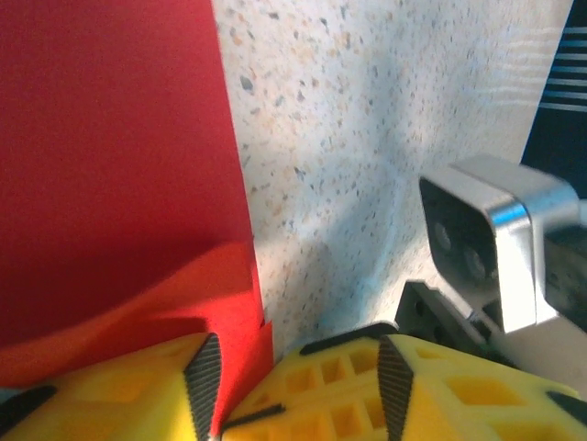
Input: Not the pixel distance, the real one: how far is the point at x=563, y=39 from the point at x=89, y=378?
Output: The distance is about 74.0 centimetres.
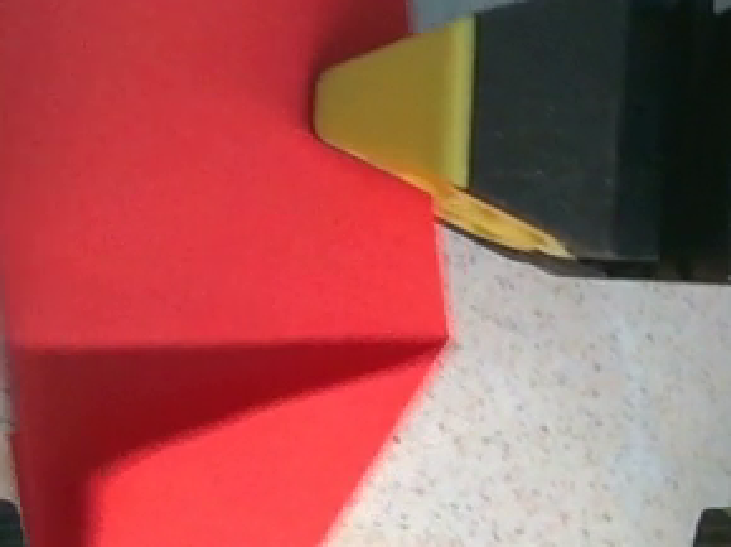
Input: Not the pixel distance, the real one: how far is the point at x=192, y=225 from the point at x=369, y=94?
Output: The distance is about 4.7 centimetres.
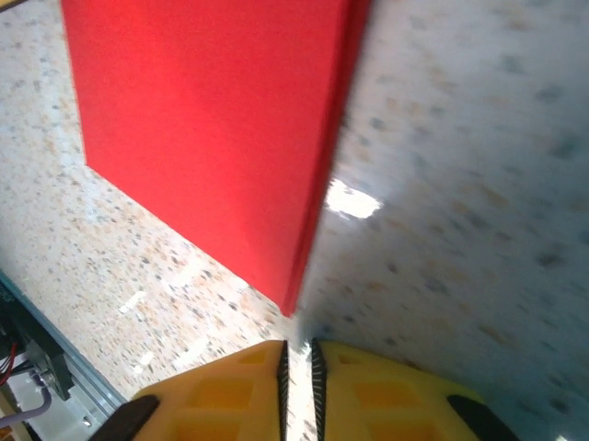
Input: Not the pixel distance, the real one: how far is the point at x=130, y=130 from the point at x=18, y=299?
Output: The distance is about 30.4 centimetres.
